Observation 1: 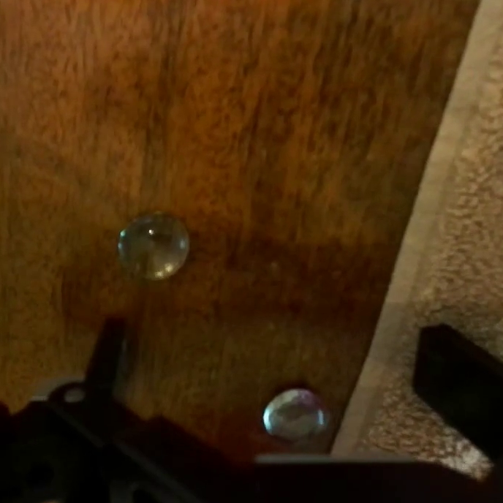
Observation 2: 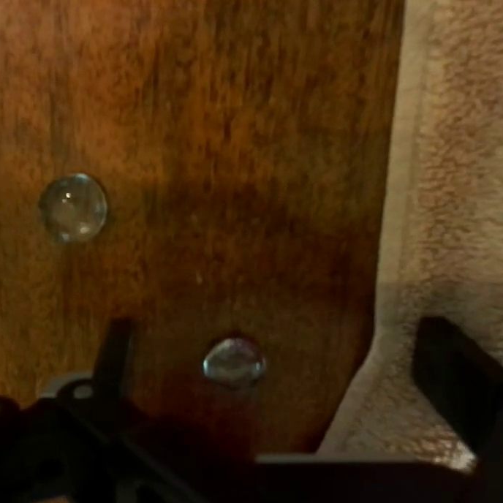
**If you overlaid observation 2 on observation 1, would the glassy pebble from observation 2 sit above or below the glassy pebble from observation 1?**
above

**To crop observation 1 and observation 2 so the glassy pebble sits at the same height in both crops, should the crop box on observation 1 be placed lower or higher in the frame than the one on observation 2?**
lower

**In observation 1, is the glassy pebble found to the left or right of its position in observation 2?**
right

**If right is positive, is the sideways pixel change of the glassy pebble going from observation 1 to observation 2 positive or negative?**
negative

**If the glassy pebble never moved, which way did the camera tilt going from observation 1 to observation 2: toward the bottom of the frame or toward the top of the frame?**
toward the bottom of the frame

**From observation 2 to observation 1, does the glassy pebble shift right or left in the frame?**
right

